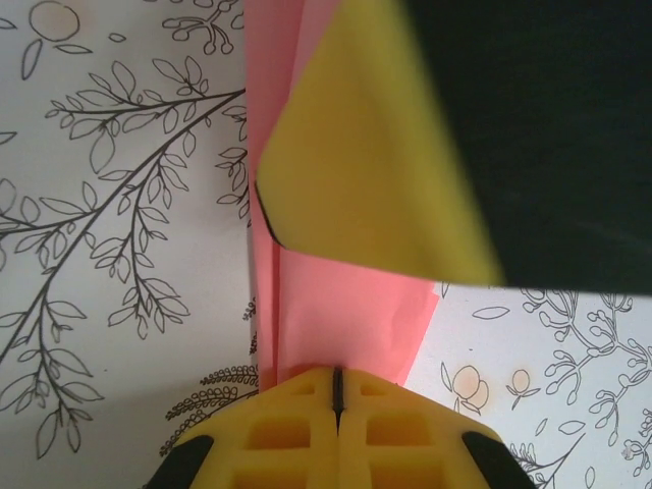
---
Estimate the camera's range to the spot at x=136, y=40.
~8.9 centimeters

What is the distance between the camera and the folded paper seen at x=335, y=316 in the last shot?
~9.8 centimeters

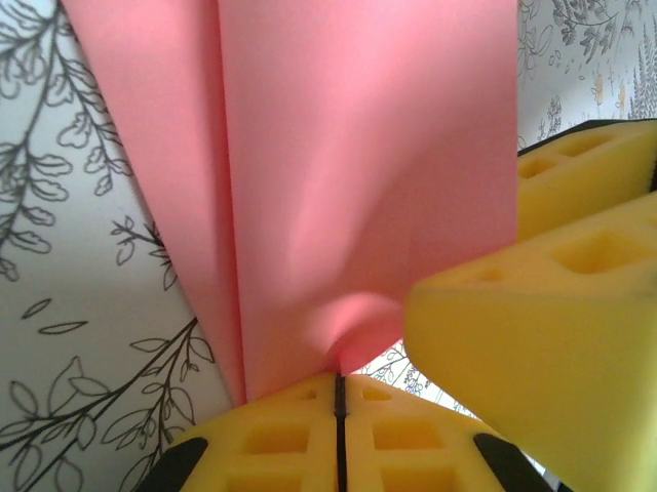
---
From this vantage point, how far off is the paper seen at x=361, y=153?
~7.5 centimeters

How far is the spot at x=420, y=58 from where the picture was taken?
~7.2 centimeters

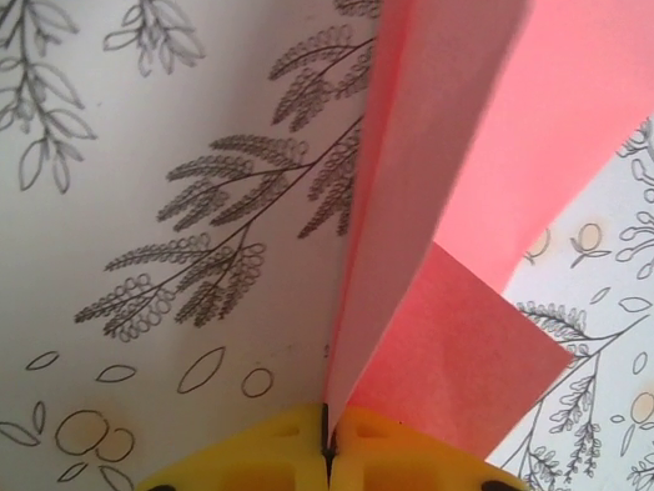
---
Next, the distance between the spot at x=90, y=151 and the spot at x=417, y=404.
~7.4 centimeters

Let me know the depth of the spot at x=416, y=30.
~8.8 centimeters

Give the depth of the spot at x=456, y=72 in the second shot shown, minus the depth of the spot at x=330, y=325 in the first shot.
-2.4 centimeters

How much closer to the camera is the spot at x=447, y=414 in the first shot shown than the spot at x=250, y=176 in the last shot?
2.0 centimeters

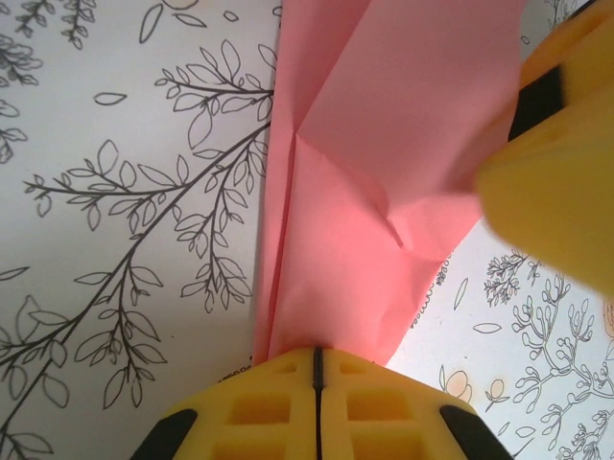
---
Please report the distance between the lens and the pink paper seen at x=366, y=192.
~9.7 centimeters

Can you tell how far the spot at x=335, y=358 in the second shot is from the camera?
~8.9 centimeters

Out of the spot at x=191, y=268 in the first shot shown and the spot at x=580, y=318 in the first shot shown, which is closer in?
the spot at x=191, y=268 in the first shot shown

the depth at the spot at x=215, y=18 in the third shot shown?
~8.3 centimeters

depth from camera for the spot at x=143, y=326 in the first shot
~8.3 centimeters

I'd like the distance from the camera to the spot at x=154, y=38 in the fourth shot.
~7.6 centimeters

